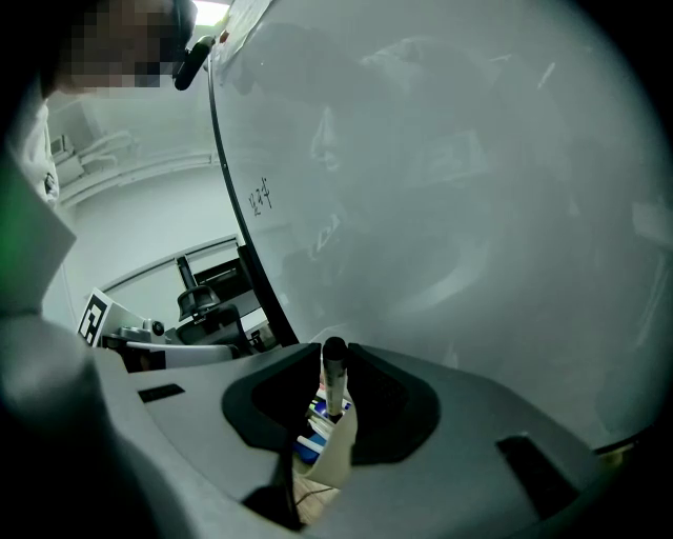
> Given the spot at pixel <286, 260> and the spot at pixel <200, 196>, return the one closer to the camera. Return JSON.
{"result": "spot at pixel <286, 260>"}
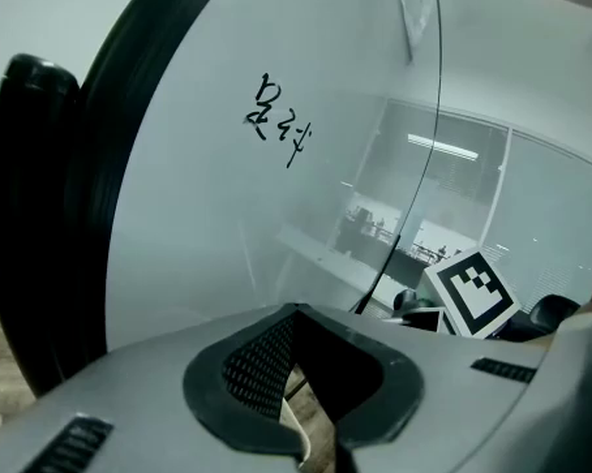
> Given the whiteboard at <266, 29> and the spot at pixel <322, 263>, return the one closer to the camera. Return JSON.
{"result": "whiteboard at <266, 29>"}
